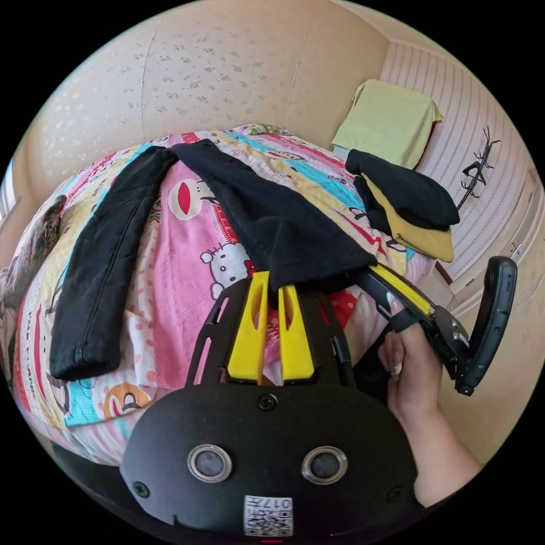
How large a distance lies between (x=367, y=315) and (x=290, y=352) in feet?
0.708

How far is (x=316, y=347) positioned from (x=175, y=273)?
229 millimetres

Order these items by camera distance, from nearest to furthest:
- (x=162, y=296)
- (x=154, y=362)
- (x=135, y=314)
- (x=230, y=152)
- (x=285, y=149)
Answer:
(x=154, y=362)
(x=135, y=314)
(x=162, y=296)
(x=230, y=152)
(x=285, y=149)

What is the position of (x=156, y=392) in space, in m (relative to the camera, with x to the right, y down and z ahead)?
(-0.120, 0.113, 0.111)

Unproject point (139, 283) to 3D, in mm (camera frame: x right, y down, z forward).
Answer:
(-203, 5, 187)

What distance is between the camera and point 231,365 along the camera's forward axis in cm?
6.4

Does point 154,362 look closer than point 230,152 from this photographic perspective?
Yes

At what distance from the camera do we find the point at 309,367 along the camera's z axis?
0.064 meters

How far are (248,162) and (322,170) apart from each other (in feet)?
1.186

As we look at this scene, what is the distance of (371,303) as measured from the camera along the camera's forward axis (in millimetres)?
243

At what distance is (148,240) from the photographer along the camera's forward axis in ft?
0.821

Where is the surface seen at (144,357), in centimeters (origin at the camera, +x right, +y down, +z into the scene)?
(-12.8, 7.5, 11.3)

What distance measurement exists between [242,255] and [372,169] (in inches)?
20.85

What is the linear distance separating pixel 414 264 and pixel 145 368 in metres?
0.578

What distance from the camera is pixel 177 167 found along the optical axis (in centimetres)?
48.3

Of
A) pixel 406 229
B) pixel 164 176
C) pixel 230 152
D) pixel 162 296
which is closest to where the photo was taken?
pixel 162 296

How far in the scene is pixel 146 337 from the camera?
131mm

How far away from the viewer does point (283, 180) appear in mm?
475

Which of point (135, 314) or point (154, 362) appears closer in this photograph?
point (154, 362)

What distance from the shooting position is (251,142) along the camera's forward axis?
891mm

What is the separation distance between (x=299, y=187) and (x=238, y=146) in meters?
0.638

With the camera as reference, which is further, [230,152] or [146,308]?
[230,152]

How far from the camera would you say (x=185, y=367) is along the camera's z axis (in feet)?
0.453
